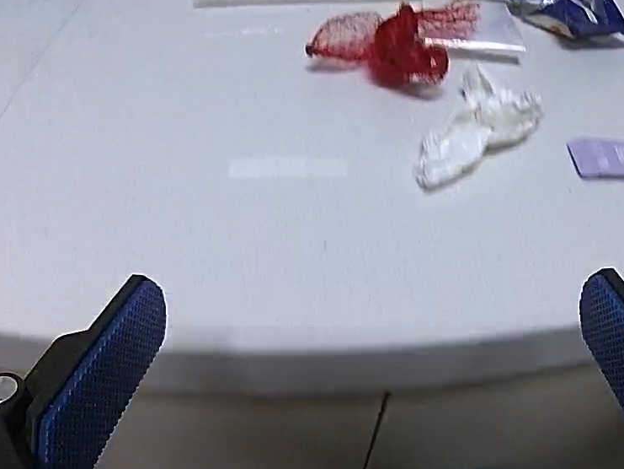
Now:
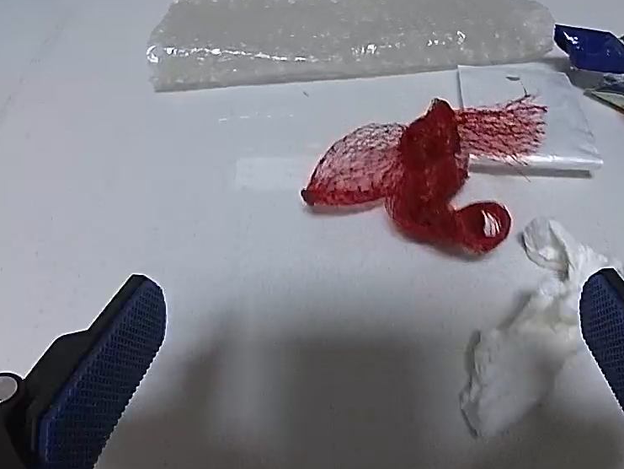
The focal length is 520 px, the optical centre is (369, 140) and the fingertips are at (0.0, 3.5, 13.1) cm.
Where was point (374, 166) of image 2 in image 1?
[356, 38]
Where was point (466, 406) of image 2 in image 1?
[417, 171]
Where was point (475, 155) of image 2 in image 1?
[429, 38]
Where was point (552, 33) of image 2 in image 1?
out of view
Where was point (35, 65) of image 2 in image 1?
out of view
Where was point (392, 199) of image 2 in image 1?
[368, 61]
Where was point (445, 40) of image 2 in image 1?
out of view
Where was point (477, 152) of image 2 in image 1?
[430, 36]
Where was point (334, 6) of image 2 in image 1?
out of view
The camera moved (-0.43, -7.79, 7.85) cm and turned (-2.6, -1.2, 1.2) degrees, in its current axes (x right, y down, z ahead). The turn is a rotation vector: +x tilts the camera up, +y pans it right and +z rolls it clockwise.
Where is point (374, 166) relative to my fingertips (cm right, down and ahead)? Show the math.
Same point in image 1: (356, 38)
Lens distortion: small
Corrected for the turn = (356, 38) rotated by (2.6, 1.2, -1.2) degrees = (364, 13)
Shift in y = 13 - 166 = -153 px
Pixels from centre = 13 - 140 = -127 px
Depth = (focal length × move down - pixels from centre × move ahead) / shift = (520 × (-7.79) - (-127) × 7.85) / (-153) = (-4050.8 - (-996.95)) / (-153) = -3053.85 / (-153) = 20.0 cm
Right of the camera = (x - centre x) × depth / focal length = (374 - 369) × 20.0 / 520 = 0.2 cm
Down from the camera = (y - centre y) × depth / focal length = (166 - 140) × 20.0 / 520 = 1.0 cm
Offset = (right, down, depth) - fingertips = (0.2, 1.0, 20.0) - (0.0, 3.5, 13.1) = (0.2, -2.5, 6.9) cm
Would the fingertips close on that exact spot? no
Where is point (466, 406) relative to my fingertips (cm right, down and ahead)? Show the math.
Same point in image 1: (417, 171)
Lens distortion: too large to triangulate
Depth by eye ≈ 14.4 cm
Right of the camera ≈ 3.0 cm
Down from the camera ≈ 8.2 cm
Offset = (right, down, depth) - fingertips = (3.0, 8.2, 14.4) - (0.0, 3.5, 13.1) = (3.0, 4.7, 1.3) cm
Would the fingertips close on that exact spot? no
